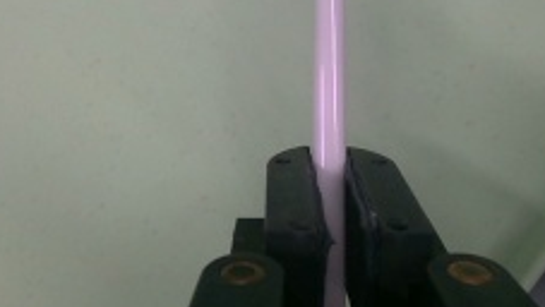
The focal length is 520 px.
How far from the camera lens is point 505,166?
0.12m

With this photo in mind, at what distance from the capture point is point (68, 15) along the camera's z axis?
0.454ft

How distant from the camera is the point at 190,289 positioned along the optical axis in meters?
0.13

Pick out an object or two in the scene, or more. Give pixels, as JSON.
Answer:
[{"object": "thin white chopstick", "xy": [327, 17]}]

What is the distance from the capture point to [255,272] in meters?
0.07

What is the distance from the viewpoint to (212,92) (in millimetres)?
133

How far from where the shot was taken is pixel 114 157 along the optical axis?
136mm

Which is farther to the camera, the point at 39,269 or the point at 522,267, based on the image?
the point at 39,269

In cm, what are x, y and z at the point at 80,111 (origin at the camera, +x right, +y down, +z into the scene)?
(-5.0, -1.1, 13.7)

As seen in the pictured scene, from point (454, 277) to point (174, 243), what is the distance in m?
0.08

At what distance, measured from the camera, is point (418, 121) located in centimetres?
12.6

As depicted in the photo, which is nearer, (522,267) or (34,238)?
(522,267)

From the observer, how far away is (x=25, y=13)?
0.459ft

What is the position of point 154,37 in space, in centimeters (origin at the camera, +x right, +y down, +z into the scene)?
(-3.0, -3.0, 13.5)

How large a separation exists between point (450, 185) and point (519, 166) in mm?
17

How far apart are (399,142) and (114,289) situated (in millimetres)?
82

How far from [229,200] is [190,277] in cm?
2.2
